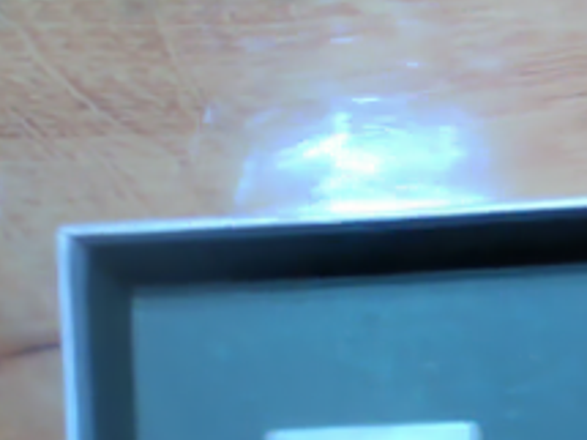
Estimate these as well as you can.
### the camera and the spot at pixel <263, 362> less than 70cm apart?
Yes.

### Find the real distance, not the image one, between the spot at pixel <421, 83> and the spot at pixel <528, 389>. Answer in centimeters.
Roughly 9.3cm.

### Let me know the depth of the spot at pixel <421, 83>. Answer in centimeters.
Estimated at 35.9cm.

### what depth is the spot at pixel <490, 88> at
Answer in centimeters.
It's 35.8cm away.

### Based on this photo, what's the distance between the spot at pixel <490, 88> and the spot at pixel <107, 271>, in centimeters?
I get 12.3cm.

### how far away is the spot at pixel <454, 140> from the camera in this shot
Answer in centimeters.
It's roughly 35.6cm from the lens.

